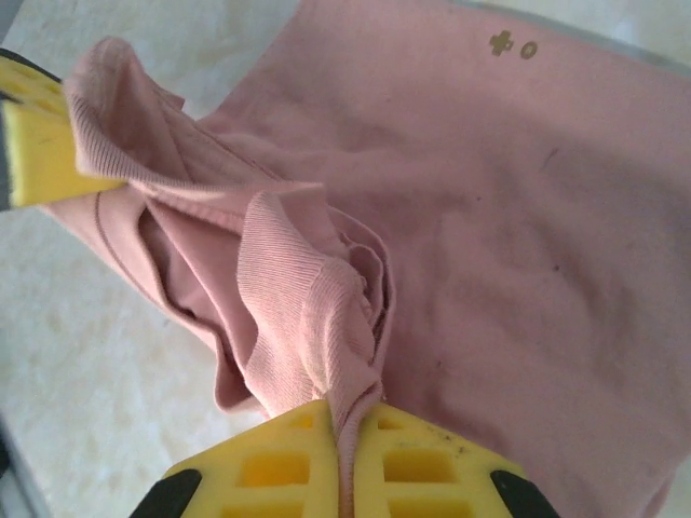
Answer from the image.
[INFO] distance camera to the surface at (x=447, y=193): 8.3 in.
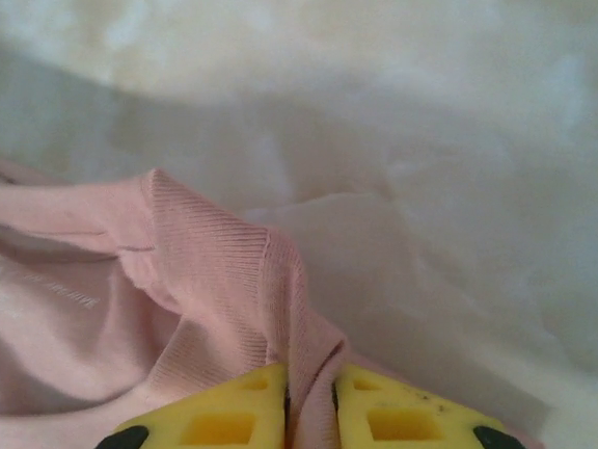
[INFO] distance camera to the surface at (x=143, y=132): 6.5 in.
